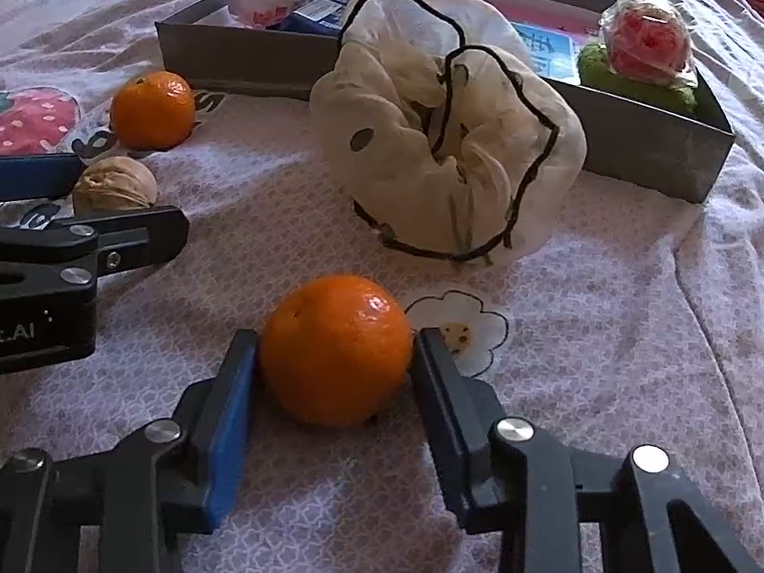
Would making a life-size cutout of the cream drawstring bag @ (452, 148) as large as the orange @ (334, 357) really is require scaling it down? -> yes
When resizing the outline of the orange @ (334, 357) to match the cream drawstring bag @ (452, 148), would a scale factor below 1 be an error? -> yes
